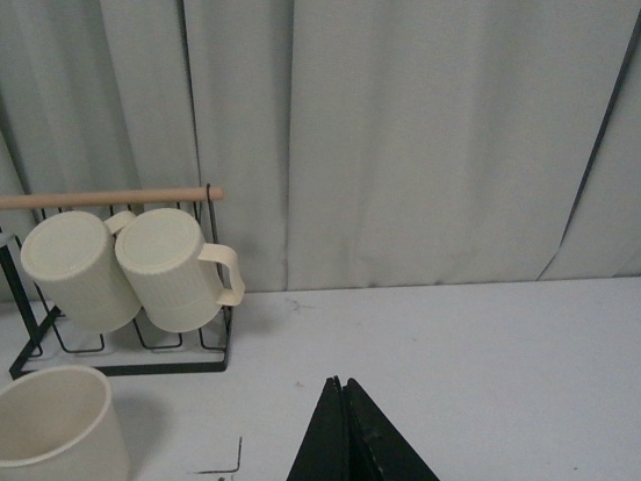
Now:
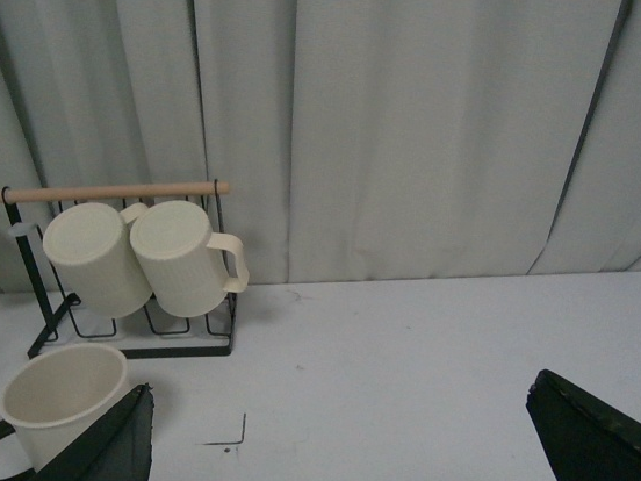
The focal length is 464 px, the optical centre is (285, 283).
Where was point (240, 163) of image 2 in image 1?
[235, 166]
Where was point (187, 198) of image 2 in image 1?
[178, 204]
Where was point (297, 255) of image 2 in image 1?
[296, 262]
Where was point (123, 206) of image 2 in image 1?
[110, 213]
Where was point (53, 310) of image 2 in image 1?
[38, 323]
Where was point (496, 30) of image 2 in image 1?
[509, 23]
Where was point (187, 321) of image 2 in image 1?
[179, 335]
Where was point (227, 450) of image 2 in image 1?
[221, 479]
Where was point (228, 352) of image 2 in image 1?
[223, 368]
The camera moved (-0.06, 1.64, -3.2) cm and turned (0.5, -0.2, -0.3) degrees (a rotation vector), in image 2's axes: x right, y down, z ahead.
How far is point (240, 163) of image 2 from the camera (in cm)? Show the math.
Same point in image 1: (235, 166)
Lens distortion: small
With the camera's turn undone = (235, 166) rotated by (-0.5, 0.2, 0.3) degrees = (237, 170)
Disparity in y = 170 − 163 = 7 px, too small to triangulate
Estimated depth ≈ 52.9 cm
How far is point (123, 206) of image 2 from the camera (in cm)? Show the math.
Same point in image 1: (110, 213)
Lens distortion: small
With the camera's turn undone = (110, 213) rotated by (-0.5, 0.2, 0.3) degrees = (112, 216)
Disparity in x = 112 − 123 = -11 px
Pixels from centre = 112 − 285 = -173 px
Depth = (focal length × move right − pixels from centre × move ahead) / disparity = (464 × (-0.06) − (-173) × (-3.2)) / (-11) = (-27.84 − 553.6) / (-11) = -581.44 / (-11) = 52.9 cm
